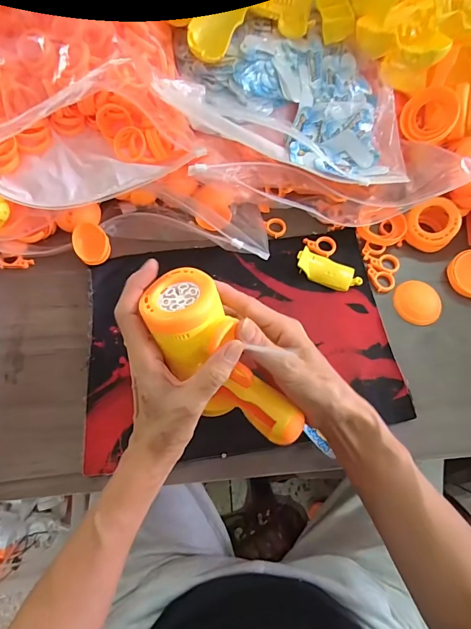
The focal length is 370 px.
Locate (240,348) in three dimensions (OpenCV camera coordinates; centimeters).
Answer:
(0.4, 2.4, 26.4)

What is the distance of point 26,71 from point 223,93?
0.20 metres

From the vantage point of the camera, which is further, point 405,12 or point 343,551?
point 343,551

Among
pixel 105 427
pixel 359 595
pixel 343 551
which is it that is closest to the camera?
pixel 105 427

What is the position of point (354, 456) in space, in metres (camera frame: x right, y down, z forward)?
(0.097, 0.115, 0.301)

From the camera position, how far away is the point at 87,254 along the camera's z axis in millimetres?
411

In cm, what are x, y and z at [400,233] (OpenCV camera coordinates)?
(20.0, -9.8, 44.9)

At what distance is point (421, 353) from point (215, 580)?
33.6cm

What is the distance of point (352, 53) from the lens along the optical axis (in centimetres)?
41.8

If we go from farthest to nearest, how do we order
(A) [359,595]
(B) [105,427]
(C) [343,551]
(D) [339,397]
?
(C) [343,551] > (A) [359,595] > (B) [105,427] > (D) [339,397]

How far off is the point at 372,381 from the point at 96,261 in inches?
12.82

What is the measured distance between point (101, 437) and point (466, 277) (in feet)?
1.40

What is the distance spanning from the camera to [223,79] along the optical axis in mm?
398

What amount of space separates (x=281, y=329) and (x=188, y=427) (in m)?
0.10

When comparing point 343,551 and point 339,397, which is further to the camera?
point 343,551

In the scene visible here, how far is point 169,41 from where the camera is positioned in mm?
398

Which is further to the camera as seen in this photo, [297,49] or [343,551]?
[343,551]

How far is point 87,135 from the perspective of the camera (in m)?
0.41

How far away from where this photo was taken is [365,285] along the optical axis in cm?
42.4

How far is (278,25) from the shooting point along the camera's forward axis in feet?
1.34

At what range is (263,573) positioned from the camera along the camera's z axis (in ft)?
1.35

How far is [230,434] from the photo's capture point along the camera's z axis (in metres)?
0.37

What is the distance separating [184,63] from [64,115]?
0.463 feet
